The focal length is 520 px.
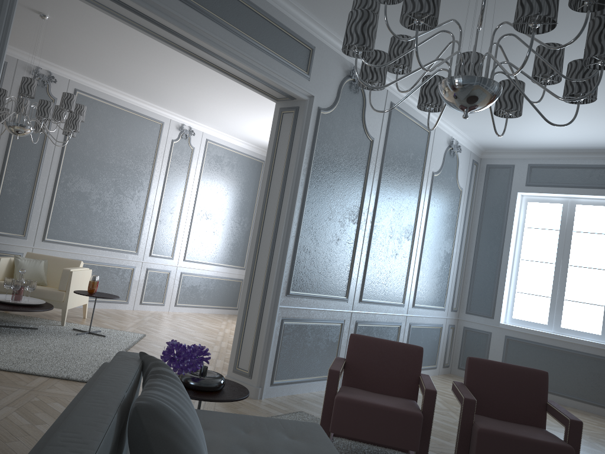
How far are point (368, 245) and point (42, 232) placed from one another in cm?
385

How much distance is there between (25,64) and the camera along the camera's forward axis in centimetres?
576

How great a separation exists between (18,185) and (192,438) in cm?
561

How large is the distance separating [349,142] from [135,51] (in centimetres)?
237

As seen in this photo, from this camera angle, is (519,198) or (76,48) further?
(519,198)

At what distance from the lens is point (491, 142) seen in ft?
19.9

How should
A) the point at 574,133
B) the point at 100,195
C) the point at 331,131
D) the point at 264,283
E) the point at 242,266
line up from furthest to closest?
the point at 242,266 > the point at 100,195 > the point at 574,133 > the point at 331,131 > the point at 264,283

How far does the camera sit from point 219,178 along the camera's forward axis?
26.4 ft

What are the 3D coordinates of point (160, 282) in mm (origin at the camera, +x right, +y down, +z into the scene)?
(-1994, 904, 7353)

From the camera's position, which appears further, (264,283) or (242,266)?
(242,266)

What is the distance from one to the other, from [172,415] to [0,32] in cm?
198

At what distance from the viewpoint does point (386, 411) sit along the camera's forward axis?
2621 millimetres

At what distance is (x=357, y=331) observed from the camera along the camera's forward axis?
4.64 m

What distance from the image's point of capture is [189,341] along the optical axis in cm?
548

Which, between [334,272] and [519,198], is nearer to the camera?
[334,272]

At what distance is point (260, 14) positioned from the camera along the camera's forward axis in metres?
3.43

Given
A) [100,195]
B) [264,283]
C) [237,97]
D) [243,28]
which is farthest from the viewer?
[100,195]

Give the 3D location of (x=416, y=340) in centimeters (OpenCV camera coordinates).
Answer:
(121, 130, 554)

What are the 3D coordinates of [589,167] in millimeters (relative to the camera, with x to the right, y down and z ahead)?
(3144, -551, 5742)

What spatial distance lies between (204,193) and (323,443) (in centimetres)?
626

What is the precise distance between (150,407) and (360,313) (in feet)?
12.4

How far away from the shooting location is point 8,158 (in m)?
5.71

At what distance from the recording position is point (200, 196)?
7.79 m
